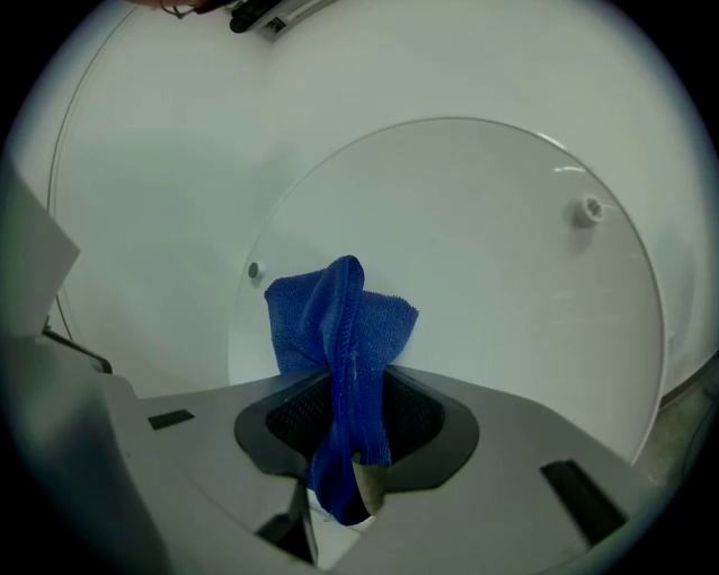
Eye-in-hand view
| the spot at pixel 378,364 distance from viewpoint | 99 millimetres |
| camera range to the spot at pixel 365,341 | 103 millimetres |
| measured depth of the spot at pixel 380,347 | 103 millimetres |
